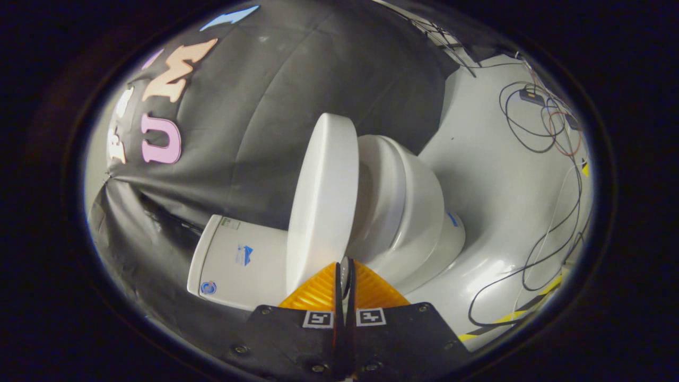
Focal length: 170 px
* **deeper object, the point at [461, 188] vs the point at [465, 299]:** the point at [461, 188]
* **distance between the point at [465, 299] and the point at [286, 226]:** 92.1 centimetres
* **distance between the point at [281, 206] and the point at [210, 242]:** 45.7 centimetres
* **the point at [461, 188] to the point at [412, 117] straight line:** 38.2 centimetres
